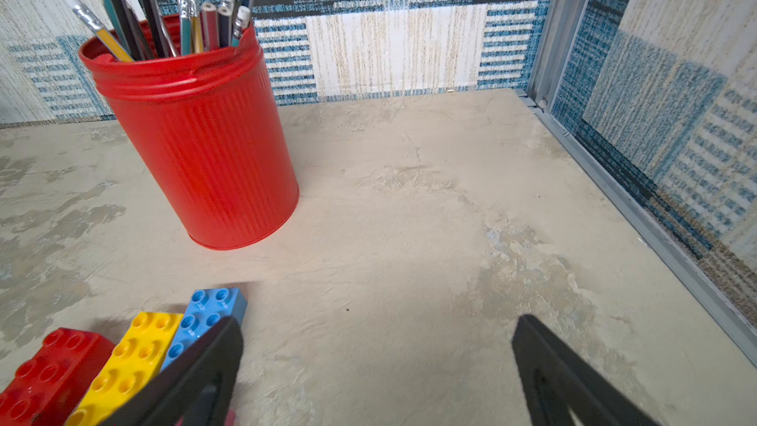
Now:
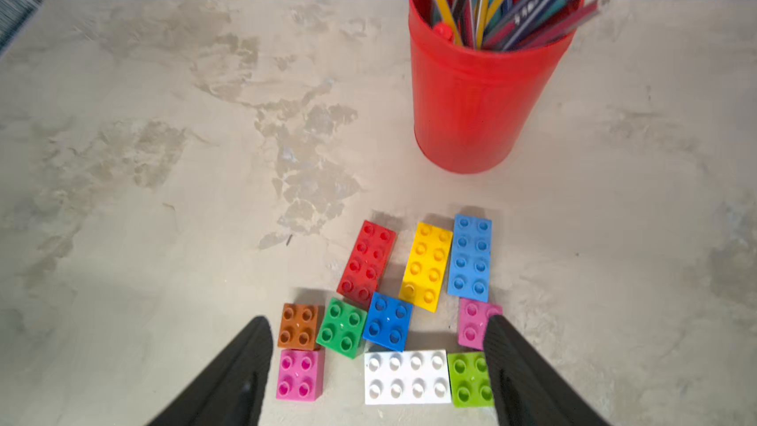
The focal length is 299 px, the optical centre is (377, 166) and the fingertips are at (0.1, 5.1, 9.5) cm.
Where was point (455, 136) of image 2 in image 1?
[194, 196]
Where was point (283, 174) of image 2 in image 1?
out of view
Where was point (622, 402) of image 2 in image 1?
out of view
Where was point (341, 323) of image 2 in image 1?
out of view
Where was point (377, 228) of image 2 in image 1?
[69, 333]
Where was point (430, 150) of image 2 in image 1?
[190, 228]
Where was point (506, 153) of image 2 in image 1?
[284, 217]
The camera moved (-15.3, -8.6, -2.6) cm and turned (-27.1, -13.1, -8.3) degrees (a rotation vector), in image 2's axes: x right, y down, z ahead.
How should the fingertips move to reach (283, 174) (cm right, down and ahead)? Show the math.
In image 1: out of view, so can't triangulate
Estimated depth ~ 33.7 cm
Right of the camera = (x - centre x) * depth / focal length = (283 - 377) * 33.7 / 299 = -10.6 cm
Down from the camera = (y - centre y) * depth / focal length = (174 - 166) * 33.7 / 299 = 0.9 cm
Offset = (right, down, depth) - fingertips = (-10.6, 0.9, 33.7) - (0.1, 5.1, 9.5) = (-10.7, -4.2, 24.2) cm
Is that point where the fingertips would close? no
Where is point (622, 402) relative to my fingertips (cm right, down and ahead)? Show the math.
In image 1: out of view, so can't triangulate
Estimated depth ~ 22.4 cm
Right of the camera ~ 18.4 cm
Down from the camera ~ 16.5 cm
Offset = (right, down, depth) - fingertips = (18.4, 16.5, 22.4) - (0.1, 5.1, 9.5) = (18.3, 11.4, 12.9) cm
Is that point where the fingertips would close? no
